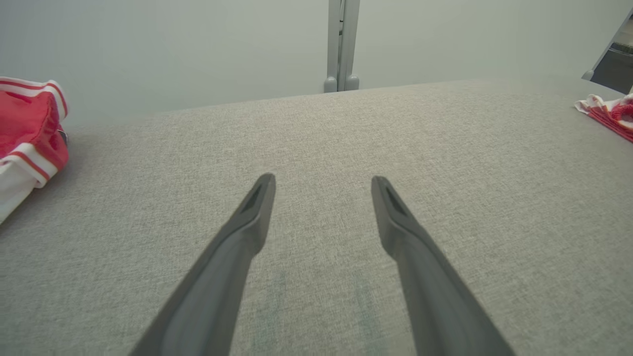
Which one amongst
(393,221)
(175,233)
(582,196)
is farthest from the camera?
(582,196)

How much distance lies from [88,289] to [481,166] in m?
0.306

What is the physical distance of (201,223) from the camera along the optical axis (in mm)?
170

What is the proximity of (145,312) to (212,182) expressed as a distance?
0.099m

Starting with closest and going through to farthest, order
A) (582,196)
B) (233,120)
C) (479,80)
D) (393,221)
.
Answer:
(393,221) < (582,196) < (233,120) < (479,80)

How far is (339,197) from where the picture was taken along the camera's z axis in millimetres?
187

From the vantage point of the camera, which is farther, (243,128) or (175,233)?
(243,128)

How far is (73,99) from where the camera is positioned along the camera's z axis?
559 mm

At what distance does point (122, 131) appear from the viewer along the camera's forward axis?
0.865 ft

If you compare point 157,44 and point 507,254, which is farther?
point 157,44

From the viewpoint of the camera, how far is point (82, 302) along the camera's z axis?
0.131 m

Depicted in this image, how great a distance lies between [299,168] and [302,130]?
61mm

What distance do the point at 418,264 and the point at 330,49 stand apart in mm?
681

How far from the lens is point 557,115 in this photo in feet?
0.966

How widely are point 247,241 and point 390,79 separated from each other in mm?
786

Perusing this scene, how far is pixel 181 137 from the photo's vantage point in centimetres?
25.2

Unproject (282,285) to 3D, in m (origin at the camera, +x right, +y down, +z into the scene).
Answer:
(-0.020, 0.067, 0.140)

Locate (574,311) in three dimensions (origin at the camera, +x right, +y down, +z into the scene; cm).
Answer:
(15.1, 8.3, 13.0)

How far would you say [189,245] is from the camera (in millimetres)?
157

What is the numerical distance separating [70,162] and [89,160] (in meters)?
0.018

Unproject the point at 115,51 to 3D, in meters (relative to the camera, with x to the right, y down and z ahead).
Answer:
(-0.456, -0.270, 0.525)

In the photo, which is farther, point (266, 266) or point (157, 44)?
point (157, 44)

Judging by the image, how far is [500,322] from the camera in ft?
0.416
